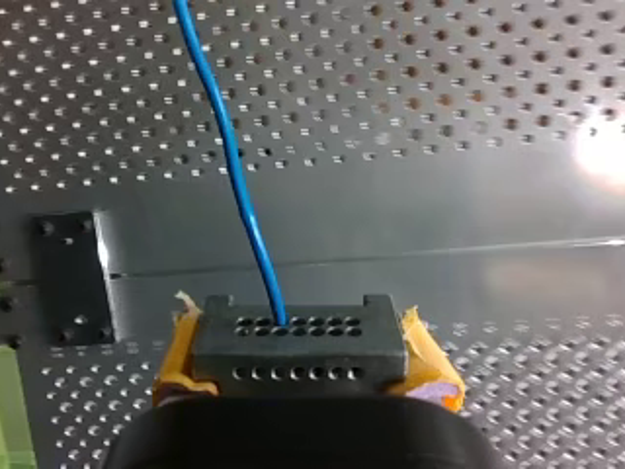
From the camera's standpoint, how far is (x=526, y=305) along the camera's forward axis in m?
0.404

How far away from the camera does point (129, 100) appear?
403 millimetres

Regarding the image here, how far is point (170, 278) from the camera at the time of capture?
0.422 meters

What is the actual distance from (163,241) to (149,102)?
9.7cm

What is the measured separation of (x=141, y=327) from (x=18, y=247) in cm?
10.8

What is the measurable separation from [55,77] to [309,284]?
228 mm

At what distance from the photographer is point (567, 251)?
0.396 m

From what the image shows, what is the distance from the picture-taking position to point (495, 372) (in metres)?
0.414

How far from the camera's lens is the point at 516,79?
382 mm

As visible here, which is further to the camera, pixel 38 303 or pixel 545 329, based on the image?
pixel 38 303

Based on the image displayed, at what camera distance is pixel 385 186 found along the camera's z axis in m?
0.399

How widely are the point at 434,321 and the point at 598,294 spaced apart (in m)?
0.107

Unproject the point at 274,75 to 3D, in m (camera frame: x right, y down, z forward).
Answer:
(-0.026, -0.106, 0.396)

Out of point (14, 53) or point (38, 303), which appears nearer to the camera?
point (14, 53)

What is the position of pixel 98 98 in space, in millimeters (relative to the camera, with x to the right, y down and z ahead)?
(-148, -94, 404)

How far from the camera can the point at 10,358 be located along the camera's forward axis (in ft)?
1.450

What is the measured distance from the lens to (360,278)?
411 millimetres

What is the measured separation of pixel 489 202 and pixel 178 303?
22.8 cm

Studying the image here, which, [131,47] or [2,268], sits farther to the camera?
[2,268]

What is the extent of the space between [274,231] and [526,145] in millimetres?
175

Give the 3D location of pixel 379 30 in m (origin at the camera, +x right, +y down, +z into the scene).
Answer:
(0.043, -0.131, 0.384)
